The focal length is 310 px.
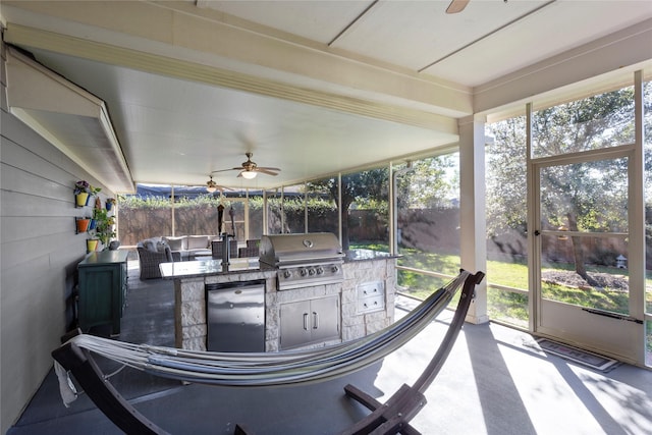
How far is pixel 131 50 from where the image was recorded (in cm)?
227

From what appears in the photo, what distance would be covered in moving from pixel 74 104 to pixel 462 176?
4010mm

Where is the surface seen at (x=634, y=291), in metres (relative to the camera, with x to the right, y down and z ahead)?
(2.77, 0.67, 2.83)

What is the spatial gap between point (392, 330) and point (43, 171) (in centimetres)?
319

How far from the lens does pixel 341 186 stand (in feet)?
24.6

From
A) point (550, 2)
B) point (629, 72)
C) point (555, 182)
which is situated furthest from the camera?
point (555, 182)

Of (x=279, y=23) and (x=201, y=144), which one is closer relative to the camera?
(x=279, y=23)

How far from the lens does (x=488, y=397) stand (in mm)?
2324

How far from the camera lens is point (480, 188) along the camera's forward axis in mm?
3875

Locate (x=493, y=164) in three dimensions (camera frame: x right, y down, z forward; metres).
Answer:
(2.12, -0.67, 3.98)

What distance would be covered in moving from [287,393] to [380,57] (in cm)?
308

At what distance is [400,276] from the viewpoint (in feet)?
18.3

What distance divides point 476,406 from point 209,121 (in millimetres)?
3744

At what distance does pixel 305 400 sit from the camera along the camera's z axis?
237 centimetres

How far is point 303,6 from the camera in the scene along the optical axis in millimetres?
2244

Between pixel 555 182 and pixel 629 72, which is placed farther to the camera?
pixel 555 182

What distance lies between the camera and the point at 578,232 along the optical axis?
3227 millimetres

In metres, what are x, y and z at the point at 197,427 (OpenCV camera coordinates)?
(-0.84, 1.38, 2.06)

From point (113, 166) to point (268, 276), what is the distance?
3.60 metres

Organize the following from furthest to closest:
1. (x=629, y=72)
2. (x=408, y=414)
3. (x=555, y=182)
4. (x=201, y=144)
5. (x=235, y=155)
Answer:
(x=235, y=155) > (x=201, y=144) > (x=555, y=182) > (x=629, y=72) > (x=408, y=414)

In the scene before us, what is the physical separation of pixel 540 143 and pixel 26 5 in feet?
14.7

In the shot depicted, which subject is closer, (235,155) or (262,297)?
(262,297)

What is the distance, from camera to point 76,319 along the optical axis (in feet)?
12.5
